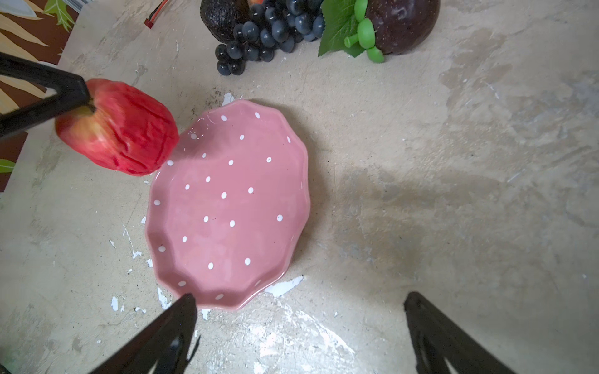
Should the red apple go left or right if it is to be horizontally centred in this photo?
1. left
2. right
2
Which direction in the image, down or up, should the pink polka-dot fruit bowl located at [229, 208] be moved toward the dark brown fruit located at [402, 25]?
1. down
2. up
2
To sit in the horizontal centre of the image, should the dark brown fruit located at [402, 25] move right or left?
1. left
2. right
1
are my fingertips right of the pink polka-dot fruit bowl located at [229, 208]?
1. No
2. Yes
2
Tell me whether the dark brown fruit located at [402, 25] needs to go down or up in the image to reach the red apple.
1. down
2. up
1
